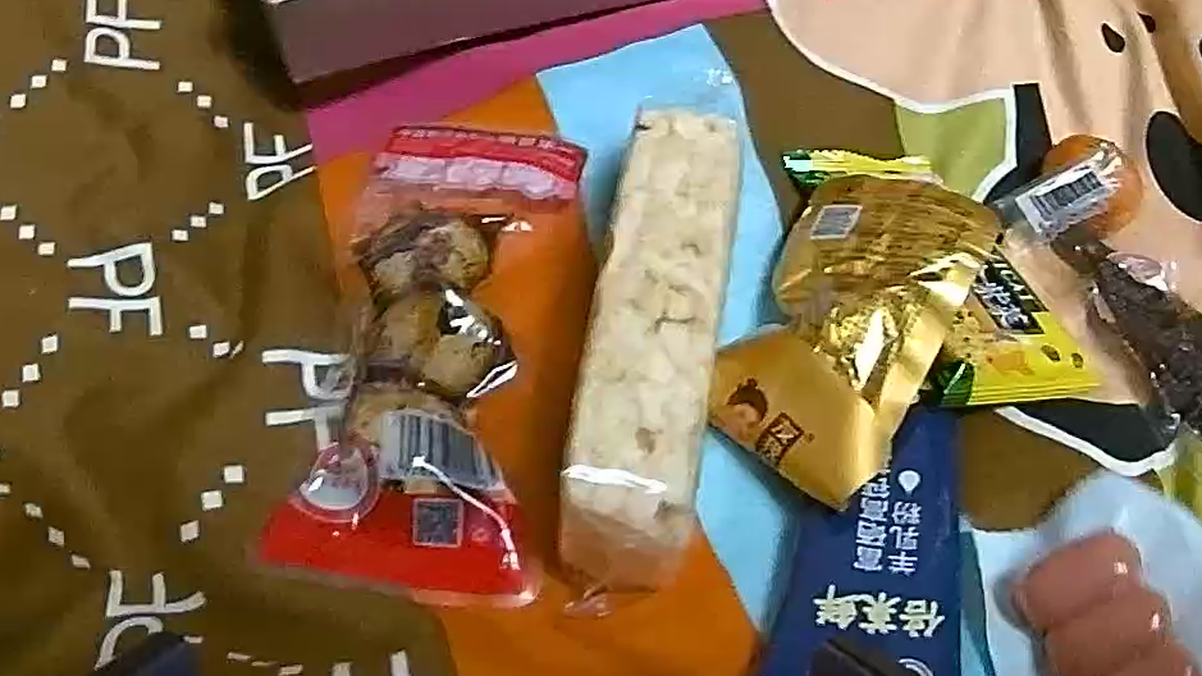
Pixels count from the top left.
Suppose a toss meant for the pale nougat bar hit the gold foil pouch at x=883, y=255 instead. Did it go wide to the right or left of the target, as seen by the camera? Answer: right
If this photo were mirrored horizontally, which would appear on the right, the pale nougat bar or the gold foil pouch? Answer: the pale nougat bar
